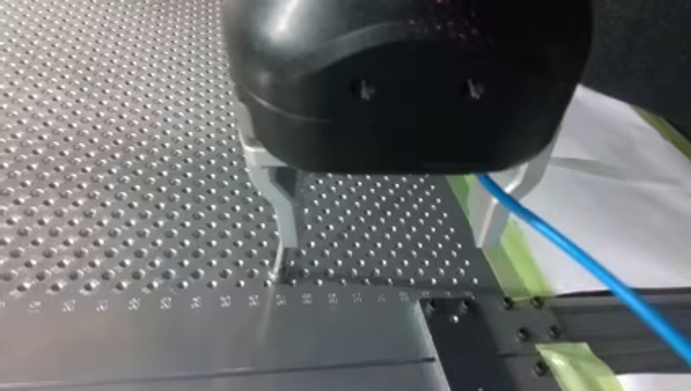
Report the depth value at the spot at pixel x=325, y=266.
0.403 m
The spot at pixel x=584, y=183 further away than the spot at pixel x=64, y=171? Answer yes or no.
yes
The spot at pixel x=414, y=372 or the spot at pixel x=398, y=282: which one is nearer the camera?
the spot at pixel x=414, y=372
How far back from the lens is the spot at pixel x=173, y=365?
0.314 m
